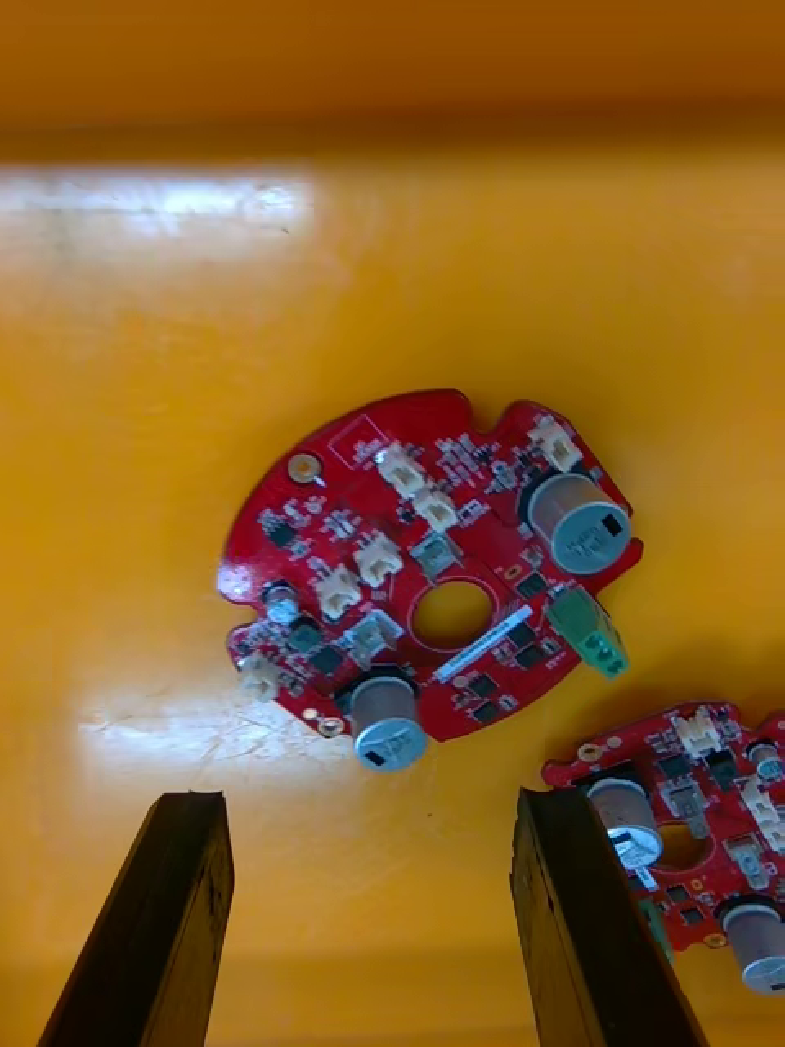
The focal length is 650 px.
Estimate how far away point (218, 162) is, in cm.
12.1
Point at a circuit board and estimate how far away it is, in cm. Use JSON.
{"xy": [336, 558], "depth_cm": 13.6}
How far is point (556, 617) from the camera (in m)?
0.15
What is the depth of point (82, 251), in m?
0.13
